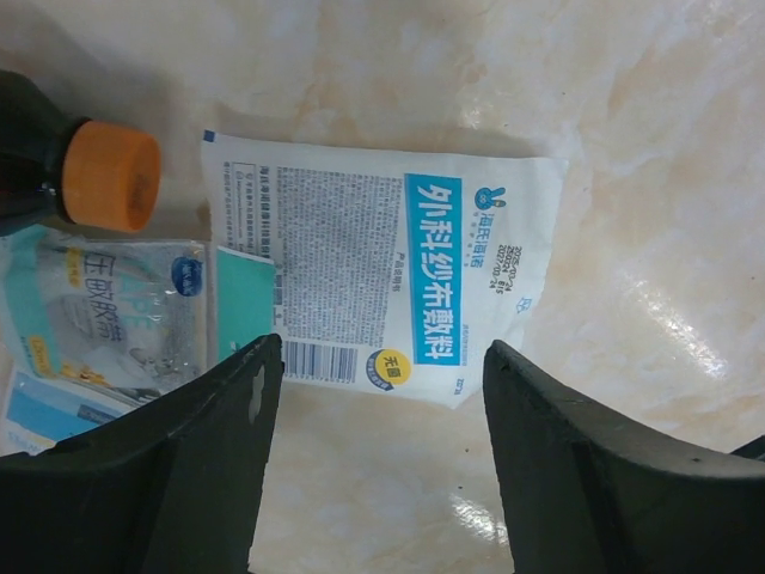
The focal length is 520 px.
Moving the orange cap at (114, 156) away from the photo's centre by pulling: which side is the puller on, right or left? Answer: left
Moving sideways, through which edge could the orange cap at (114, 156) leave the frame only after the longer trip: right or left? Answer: right
